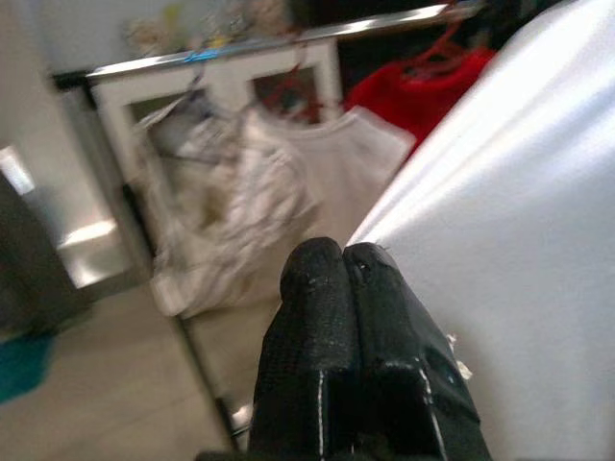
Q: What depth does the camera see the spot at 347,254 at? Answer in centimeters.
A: Maybe 8.7cm.
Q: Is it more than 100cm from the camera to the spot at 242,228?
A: no
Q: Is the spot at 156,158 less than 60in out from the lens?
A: yes
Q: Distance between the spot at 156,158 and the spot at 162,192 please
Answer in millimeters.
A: About 62mm.
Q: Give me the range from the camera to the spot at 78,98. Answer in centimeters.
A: Depth: 53.7cm.
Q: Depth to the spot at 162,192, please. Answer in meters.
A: Somewhere near 0.619m.
